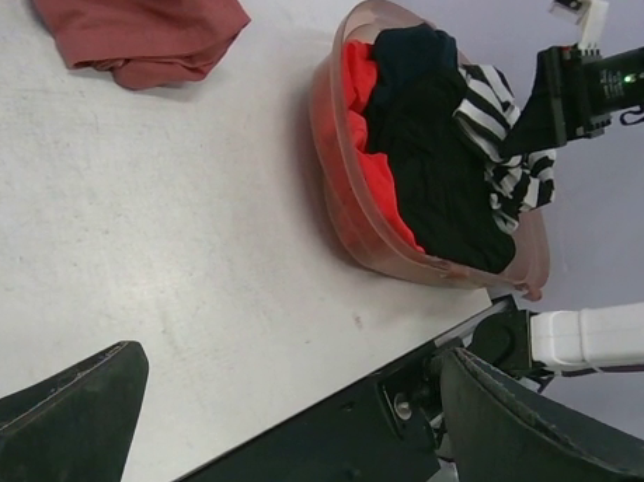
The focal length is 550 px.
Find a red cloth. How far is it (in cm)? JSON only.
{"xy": [149, 18], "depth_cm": 45.6}
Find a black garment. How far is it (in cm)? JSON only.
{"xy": [407, 53], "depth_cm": 63.1}
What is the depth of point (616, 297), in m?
0.80
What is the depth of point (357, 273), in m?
0.63
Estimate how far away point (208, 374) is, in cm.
45.1
